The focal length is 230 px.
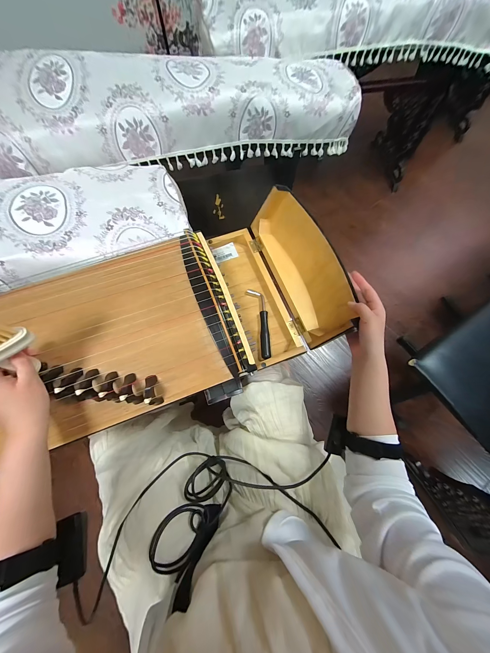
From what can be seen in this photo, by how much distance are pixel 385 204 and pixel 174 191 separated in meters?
1.30

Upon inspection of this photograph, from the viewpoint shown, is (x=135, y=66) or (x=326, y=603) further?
(x=135, y=66)

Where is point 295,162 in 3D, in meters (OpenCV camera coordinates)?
(0.167, -0.541, 0.747)

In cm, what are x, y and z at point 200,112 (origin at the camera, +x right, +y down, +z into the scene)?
(-11.1, -53.1, 56.3)

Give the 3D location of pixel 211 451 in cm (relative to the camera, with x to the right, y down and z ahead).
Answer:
(-8.0, 29.8, 54.2)

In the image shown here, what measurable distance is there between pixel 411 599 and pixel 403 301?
1486 millimetres

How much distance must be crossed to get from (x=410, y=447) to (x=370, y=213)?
50.05 inches

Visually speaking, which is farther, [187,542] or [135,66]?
[135,66]

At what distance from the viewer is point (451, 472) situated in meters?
0.92

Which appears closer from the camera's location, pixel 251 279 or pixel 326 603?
pixel 326 603

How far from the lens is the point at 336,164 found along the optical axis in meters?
1.35

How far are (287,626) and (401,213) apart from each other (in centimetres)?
216.6

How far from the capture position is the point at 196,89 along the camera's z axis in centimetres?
54.2

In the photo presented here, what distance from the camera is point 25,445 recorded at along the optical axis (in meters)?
0.28

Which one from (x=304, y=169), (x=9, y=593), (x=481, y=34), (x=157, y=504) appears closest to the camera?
(x=9, y=593)

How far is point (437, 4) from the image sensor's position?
0.70m

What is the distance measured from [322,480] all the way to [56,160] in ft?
3.13

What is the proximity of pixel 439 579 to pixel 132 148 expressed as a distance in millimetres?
915

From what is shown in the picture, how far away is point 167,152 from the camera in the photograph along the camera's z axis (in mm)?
620

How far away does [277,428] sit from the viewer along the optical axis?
473 millimetres

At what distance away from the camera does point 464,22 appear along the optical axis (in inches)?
29.21

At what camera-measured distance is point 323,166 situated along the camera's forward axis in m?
1.38

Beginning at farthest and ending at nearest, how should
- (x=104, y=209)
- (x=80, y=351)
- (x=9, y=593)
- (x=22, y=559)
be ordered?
(x=104, y=209), (x=80, y=351), (x=22, y=559), (x=9, y=593)
